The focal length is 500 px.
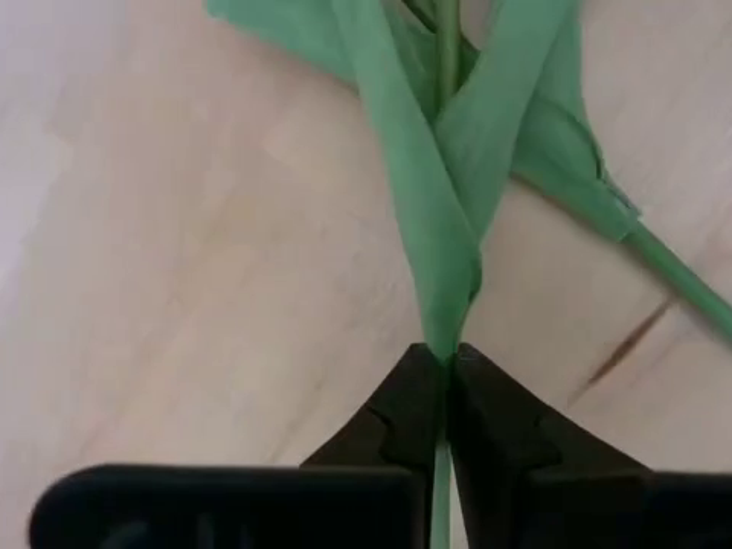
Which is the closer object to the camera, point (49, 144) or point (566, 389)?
point (566, 389)

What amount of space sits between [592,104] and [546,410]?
0.237 ft

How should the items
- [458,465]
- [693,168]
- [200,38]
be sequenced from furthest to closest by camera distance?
1. [200,38]
2. [693,168]
3. [458,465]

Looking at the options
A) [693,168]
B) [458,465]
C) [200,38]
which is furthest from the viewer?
[200,38]

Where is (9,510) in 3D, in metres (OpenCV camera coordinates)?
(-0.102, 0.068, 0.142)

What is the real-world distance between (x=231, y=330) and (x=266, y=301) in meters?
0.012

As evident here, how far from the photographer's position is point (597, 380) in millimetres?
110

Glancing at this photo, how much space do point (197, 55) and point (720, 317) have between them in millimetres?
137

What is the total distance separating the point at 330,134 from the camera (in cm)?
11.9

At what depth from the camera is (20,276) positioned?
0.138 m

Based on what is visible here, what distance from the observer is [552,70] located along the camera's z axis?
4.19 inches

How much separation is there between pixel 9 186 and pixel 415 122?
114mm

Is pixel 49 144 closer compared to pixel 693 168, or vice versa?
pixel 693 168

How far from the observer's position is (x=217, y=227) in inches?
4.96

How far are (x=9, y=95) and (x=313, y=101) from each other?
8.6 centimetres

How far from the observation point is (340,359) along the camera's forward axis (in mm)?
121

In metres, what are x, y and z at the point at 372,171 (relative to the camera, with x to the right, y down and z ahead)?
(0.002, -0.024, 0.118)

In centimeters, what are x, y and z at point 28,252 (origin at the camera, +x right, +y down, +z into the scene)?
(-9.3, -0.6, 13.7)

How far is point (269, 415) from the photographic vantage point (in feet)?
0.411

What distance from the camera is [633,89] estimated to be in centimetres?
10.6

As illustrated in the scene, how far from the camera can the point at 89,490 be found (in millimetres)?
35

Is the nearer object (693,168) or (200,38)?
(693,168)

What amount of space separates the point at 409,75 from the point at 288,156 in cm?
3.5
